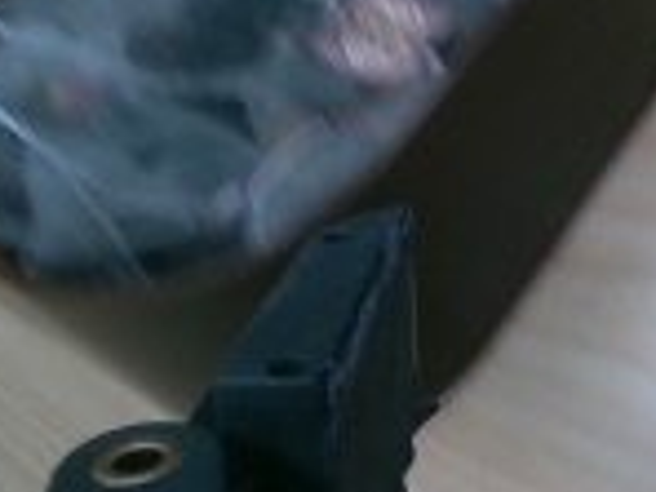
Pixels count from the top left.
what's the real distance the point at <622, 308> to the point at <582, 277>
Measure in cm.
1.1 cm
Depth of the point at <321, 445> from the viewer? Measure in cm.
7.3 cm
Quick check: how far is the point at <644, 441> from the point at <246, 2>? Measure in cm.
10.7 cm
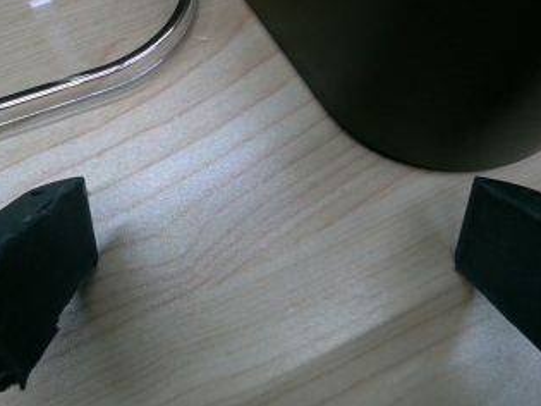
what's the real distance the point at <538, 375> to the point at <359, 317>
Measure in cm.
4.3 cm
Depth of the point at <514, 317> from the viewer? Measure in cm.
7.5 cm
Quick check: how far is the point at <23, 339> from the point at <514, 317>? Measure in cm.
8.9 cm
